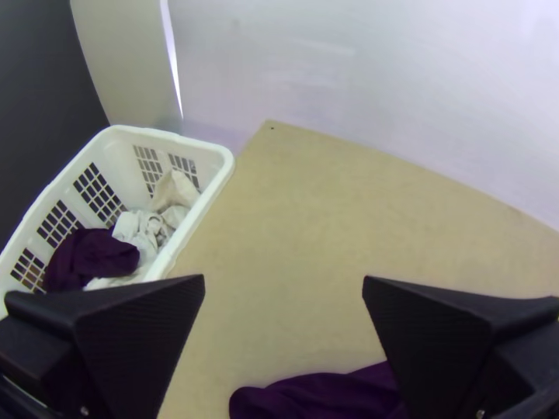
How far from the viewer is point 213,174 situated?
1.676ft

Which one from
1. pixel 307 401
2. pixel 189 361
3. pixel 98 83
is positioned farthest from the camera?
pixel 98 83

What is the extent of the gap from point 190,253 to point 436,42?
1.887ft

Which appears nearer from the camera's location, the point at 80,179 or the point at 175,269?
the point at 175,269

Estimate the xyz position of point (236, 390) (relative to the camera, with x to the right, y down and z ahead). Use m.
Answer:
(-0.047, 0.195, 0.239)

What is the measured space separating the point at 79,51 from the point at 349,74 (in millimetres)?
1093

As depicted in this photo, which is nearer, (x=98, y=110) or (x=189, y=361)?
(x=189, y=361)

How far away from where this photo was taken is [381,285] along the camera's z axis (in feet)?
0.30

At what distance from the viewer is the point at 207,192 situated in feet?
1.36

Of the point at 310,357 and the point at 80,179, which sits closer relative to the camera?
the point at 310,357

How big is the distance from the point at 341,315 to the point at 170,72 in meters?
0.81

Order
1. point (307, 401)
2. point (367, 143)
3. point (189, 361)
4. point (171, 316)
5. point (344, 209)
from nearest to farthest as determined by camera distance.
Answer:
point (171, 316) → point (307, 401) → point (189, 361) → point (344, 209) → point (367, 143)

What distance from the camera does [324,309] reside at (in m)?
0.32

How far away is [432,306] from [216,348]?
0.29m

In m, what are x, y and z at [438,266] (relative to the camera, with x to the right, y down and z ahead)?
(0.242, 0.086, 0.351)

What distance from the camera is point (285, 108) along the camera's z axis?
65.5cm

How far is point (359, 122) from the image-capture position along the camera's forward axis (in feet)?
1.96

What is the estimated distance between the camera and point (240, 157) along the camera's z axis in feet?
1.57

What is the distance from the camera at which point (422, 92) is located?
1.539ft

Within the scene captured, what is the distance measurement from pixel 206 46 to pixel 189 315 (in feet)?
2.31

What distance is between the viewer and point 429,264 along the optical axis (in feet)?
1.16

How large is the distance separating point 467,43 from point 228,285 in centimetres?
59.6

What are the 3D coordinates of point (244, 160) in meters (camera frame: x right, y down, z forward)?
(-0.064, -0.089, 0.476)
